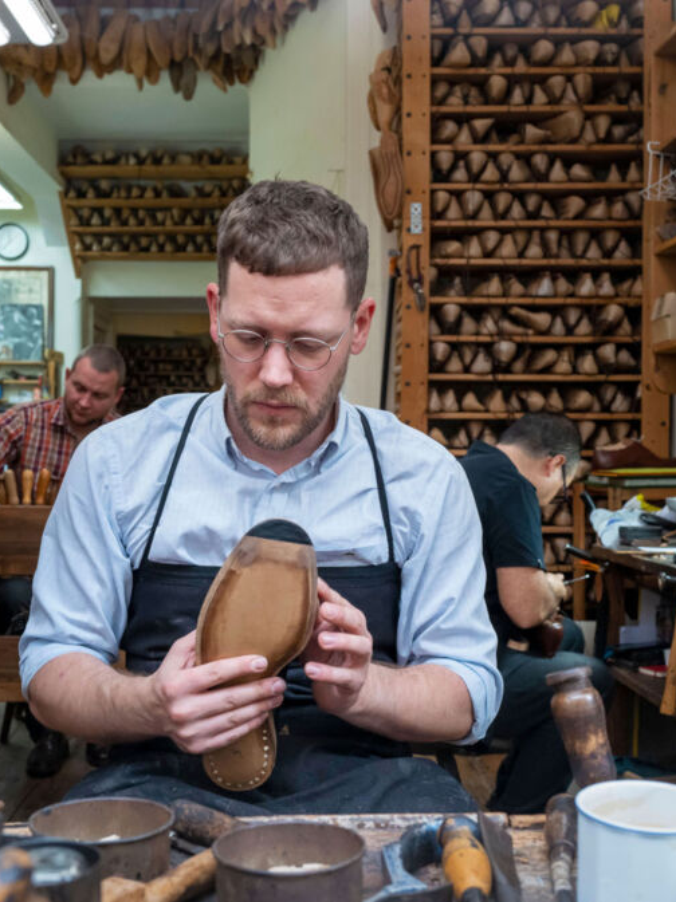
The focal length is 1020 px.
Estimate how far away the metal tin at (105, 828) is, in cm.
90.2
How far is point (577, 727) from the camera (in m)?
0.975
